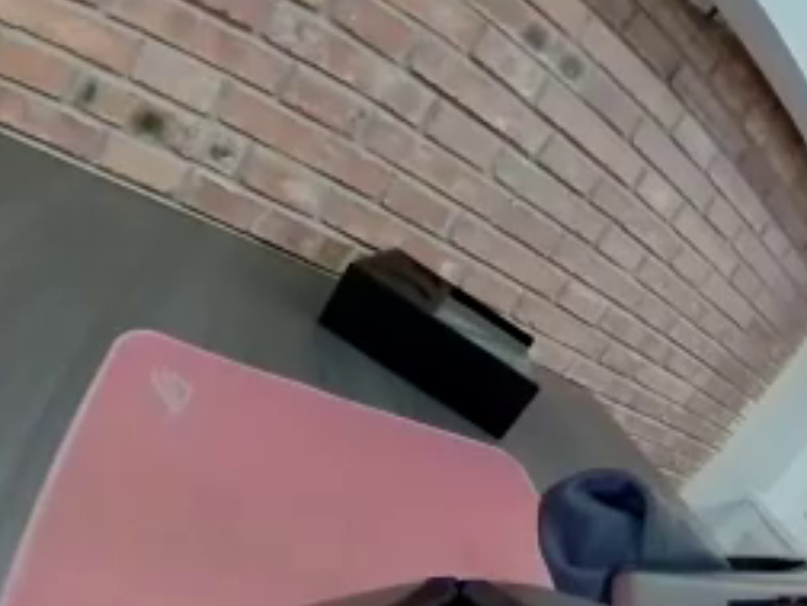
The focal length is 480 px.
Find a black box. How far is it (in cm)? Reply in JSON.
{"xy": [430, 338], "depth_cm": 52.3}
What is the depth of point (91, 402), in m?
0.254
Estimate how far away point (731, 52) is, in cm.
69.2
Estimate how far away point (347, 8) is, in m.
0.518
